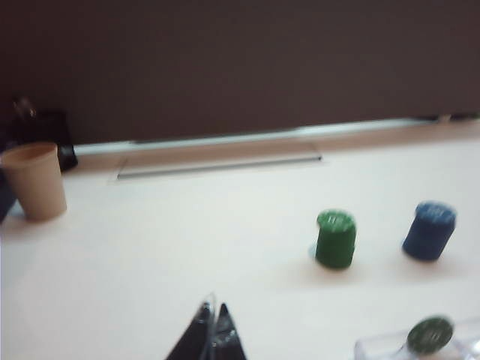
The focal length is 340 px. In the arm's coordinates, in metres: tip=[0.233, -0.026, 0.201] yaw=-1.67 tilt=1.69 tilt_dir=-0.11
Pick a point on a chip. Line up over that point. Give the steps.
Chip: at (430, 334)
Where the gripper would land: below the picture
Error right in the picture ~ 0.139 m
Error up in the picture ~ 0.129 m
Picture right, in the arm's axes = (cos(yaw), sin(yaw)) = (cos(-1.67), sin(-1.67)) = (-0.099, -0.995)
Picture up, in the arm's axes = (-sin(yaw), cos(yaw)) = (0.995, -0.099)
Move = error right * picture right + error up * picture up = 0.139 * (-0.099, -0.995) + 0.129 * (0.995, -0.099) = (0.115, -0.151) m
Target = tip + move = (0.233, -0.026) + (0.115, -0.151) = (0.348, -0.177) m
Distance to move = sqrt(0.115**2 + (-0.151)**2) = 0.190 m
Already lined up (within 0.02 m)? 0.190 >= 0.02, so no
